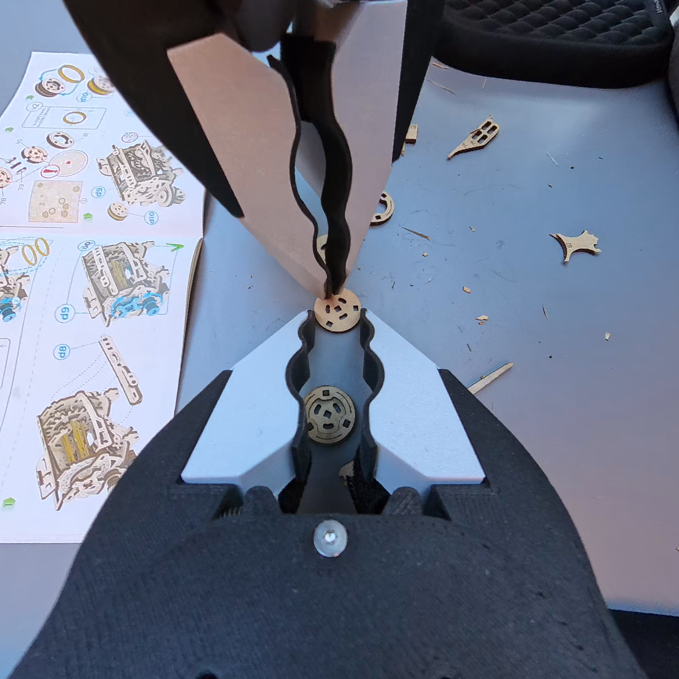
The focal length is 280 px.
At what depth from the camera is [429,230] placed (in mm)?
173

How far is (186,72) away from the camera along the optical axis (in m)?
0.07

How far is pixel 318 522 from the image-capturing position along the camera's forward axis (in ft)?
0.17

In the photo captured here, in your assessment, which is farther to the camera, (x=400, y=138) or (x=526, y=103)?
(x=526, y=103)

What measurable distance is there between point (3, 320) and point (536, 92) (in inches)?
14.37

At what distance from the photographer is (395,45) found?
3.20 inches

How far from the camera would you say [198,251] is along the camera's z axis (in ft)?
0.54

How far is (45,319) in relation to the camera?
146mm

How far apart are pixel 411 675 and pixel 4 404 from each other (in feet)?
0.65

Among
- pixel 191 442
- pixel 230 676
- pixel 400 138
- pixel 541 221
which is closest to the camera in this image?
pixel 230 676

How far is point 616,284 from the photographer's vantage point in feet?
0.55

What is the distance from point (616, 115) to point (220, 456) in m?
0.33

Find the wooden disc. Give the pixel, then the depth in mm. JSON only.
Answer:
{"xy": [337, 311], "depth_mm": 157}

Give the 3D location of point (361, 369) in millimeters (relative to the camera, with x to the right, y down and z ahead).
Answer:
(12, 15, 148)

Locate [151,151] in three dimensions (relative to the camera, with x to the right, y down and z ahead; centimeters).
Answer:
(-11.9, -11.9, 18.0)

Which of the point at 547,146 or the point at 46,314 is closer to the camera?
the point at 46,314

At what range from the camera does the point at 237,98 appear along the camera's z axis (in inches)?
2.88

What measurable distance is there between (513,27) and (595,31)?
0.06 meters
